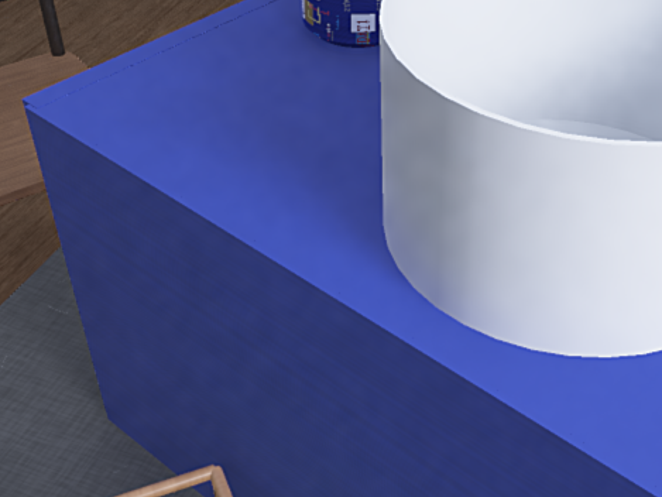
how far apart point (x=285, y=445) and the pot at pixel (x=586, y=68) Answer: 28.0 centimeters
how far away is the pot at pixel (x=586, y=68) from the camera in this shot Answer: 55.3 centimeters
Which is nearer to the camera, would you say: point (x=285, y=445) or point (x=404, y=276)? Answer: point (x=404, y=276)
nearer the camera? point (x=290, y=312) or point (x=297, y=2) Answer: point (x=290, y=312)
which is nearer, point (x=143, y=407) or point (x=498, y=51) Answer: point (x=498, y=51)
